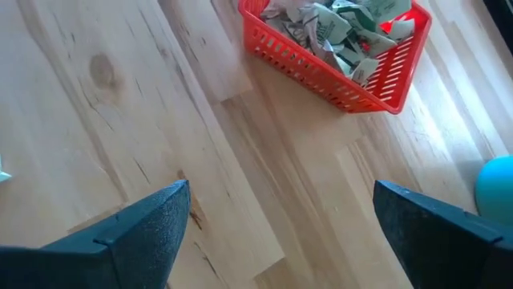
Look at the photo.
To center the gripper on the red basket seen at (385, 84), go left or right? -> right
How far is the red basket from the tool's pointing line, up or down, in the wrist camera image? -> up 25 millimeters
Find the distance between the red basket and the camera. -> 235 millimeters
